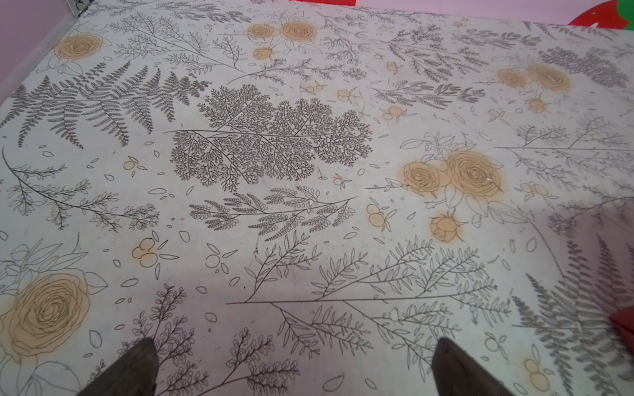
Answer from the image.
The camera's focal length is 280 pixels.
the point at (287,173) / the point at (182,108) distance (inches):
4.2
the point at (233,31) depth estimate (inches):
11.4
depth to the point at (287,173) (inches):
8.0
